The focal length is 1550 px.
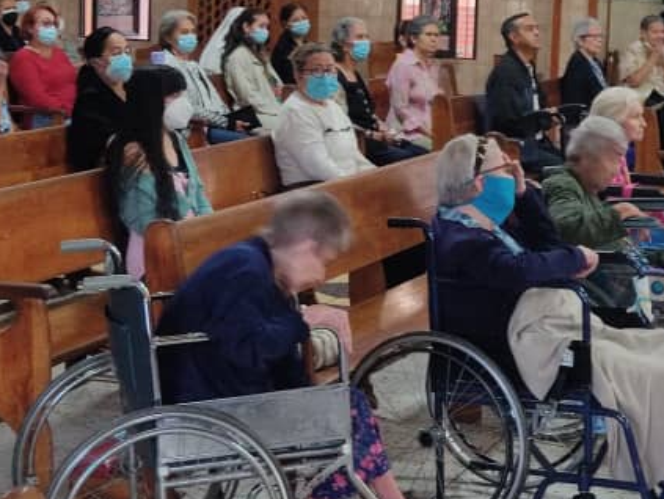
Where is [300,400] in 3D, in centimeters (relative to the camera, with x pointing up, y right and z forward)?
(-33, -7, 343)

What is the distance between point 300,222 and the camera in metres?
3.59

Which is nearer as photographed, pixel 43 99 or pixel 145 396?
pixel 145 396

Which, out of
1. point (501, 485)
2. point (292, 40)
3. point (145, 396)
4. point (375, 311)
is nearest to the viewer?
point (145, 396)

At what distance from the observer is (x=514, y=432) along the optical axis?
12.9 ft

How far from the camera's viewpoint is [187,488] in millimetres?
3442

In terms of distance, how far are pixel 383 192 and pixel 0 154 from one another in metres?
1.55

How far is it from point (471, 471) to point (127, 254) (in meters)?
1.51

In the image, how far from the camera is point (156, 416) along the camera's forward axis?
10.8 feet

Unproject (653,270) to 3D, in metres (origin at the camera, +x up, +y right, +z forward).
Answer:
(-0.07, 0.99, 4.76)

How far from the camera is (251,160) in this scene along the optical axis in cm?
620

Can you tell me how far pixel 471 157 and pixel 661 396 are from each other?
815 mm

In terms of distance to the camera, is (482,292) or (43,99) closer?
(482,292)

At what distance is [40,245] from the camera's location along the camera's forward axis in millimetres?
4952

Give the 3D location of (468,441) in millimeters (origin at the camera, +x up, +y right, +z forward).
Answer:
(-617, 441, 5027)

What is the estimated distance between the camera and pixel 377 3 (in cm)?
1318

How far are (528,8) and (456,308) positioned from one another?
29.0 ft

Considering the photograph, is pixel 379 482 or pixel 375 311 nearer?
pixel 379 482

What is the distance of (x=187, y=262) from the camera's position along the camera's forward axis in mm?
4252

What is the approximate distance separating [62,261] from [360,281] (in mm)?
1139

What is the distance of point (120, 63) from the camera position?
5793 millimetres

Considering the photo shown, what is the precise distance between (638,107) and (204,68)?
3981 millimetres

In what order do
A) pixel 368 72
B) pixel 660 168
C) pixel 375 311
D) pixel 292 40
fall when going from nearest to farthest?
pixel 375 311
pixel 660 168
pixel 292 40
pixel 368 72
